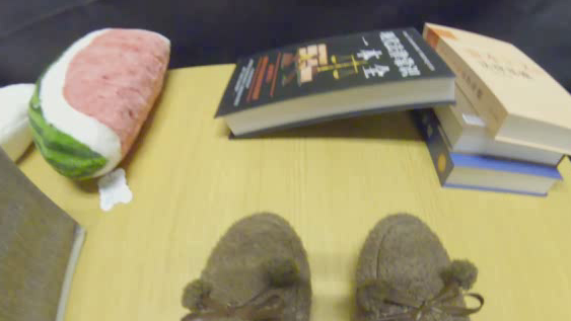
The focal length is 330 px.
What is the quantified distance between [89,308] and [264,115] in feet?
0.96

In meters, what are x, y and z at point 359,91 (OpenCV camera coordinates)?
(0.077, -0.087, 0.338)

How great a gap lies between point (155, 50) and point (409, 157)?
402mm

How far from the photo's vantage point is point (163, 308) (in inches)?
9.19

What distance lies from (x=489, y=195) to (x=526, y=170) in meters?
0.06

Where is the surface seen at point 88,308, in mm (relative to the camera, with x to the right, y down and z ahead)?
(-185, 142, 230)

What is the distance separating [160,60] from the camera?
0.45 meters

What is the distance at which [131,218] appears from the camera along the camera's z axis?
313mm

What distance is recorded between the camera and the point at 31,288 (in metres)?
0.19

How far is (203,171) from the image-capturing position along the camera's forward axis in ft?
1.19

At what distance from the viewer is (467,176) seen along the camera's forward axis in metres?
0.33

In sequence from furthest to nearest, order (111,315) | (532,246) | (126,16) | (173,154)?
(126,16) > (173,154) > (532,246) > (111,315)

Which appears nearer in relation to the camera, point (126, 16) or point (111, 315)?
point (111, 315)

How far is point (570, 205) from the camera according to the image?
0.32 meters

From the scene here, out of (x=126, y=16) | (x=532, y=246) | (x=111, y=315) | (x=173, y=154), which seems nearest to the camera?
(x=111, y=315)

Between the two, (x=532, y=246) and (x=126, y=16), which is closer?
(x=532, y=246)

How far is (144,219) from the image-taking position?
1.023ft

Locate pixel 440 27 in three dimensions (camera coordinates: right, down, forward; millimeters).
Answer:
(236, -262, 438)

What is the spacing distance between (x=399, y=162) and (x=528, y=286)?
0.22 m

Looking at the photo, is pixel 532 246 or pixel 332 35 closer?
pixel 532 246

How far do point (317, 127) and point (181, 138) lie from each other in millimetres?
177

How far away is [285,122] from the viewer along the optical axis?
1.239ft

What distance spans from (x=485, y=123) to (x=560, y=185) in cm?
20.5
